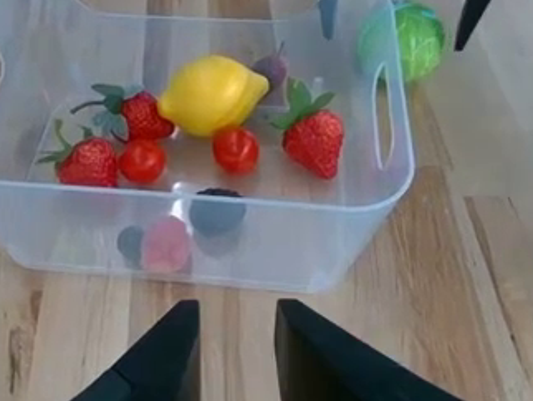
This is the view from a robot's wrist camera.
Side to side, the width of the yellow lemon near (214,93) is about 4.3 centimetres.
The depth of the yellow lemon near (214,93) is 27.6 centimetres.
